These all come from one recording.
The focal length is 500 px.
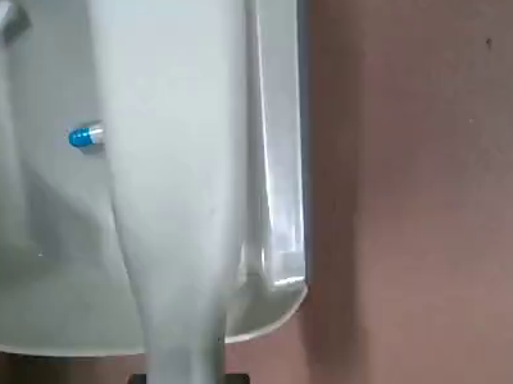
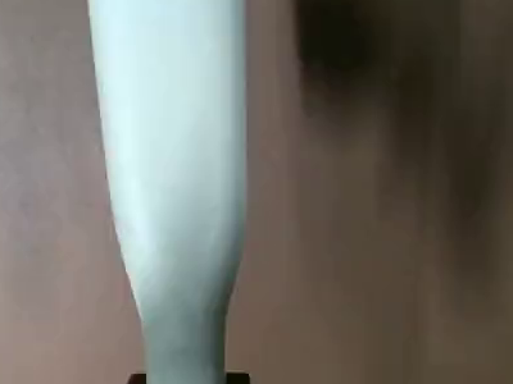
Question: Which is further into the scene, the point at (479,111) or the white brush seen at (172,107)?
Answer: The point at (479,111)

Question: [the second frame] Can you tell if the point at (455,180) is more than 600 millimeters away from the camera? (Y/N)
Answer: N

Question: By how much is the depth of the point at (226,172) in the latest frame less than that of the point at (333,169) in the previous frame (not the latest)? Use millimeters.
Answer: 94 millimeters

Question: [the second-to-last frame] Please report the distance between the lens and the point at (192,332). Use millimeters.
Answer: Approximately 123 millimeters

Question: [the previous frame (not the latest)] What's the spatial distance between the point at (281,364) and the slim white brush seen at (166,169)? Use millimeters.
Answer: Approximately 148 millimeters

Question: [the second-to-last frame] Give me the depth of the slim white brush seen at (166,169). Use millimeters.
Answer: Approximately 117 millimeters

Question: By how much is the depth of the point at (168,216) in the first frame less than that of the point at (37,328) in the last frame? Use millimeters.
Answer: 196 millimeters

